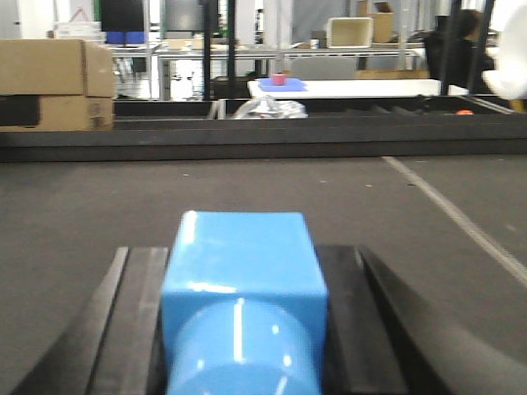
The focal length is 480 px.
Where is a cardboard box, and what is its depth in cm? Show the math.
Position in the image: (1, 85)
Edge pixels: (20, 40), (20, 130)
Size in the image = 130 - 40 = 90 px
True size ≈ 20.7 cm
Distance = focal length × true size / size in the image = 480 × 20.7 / 90 = 110.4 cm
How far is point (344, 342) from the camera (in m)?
0.08
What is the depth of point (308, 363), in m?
0.08
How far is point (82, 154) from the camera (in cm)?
114.6
